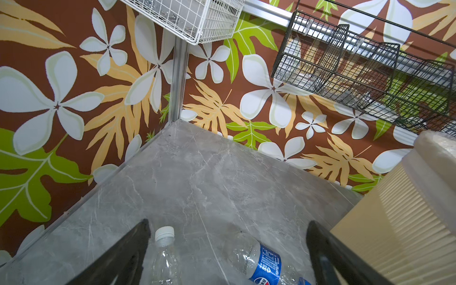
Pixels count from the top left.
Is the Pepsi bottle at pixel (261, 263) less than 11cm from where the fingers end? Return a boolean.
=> false
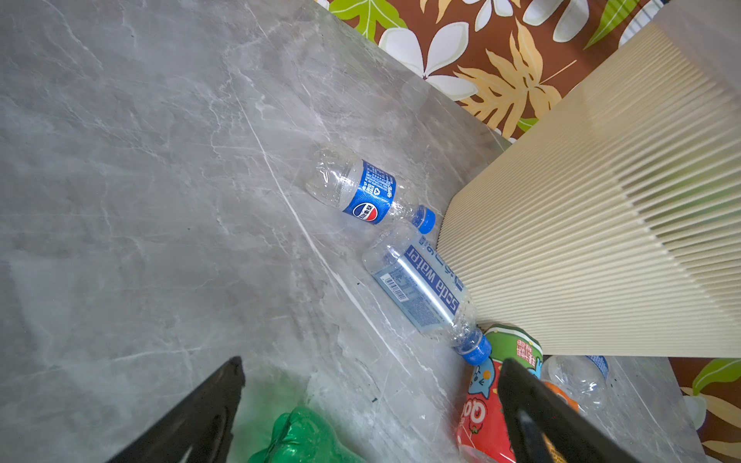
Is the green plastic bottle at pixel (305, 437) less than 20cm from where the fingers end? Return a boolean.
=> true
